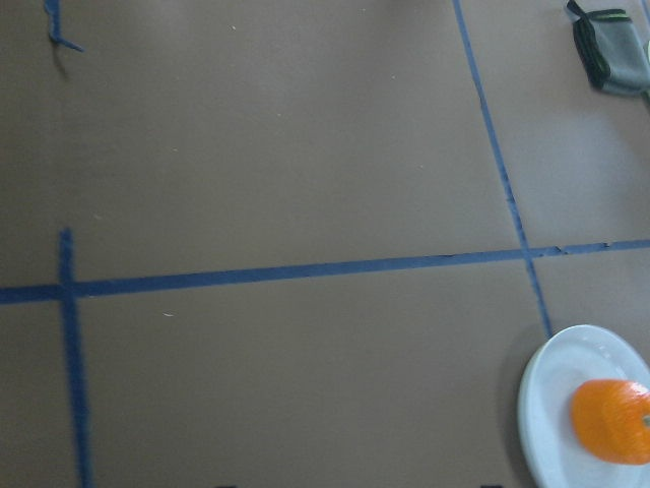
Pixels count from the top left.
Tell me which of the spot at pixel [8, 413] and the spot at pixel [532, 455] sits nearer to the lens.

spot at pixel [8, 413]

Between the spot at pixel [171, 417] and the spot at pixel [610, 331], what's the distance (centimetres)?

39.2

In this image, is the spot at pixel [610, 331] over 99 cm away from the camera? Return a boolean.

False

Distance of the spot at pixel [119, 221] from the lens (centimetres)?

34.8

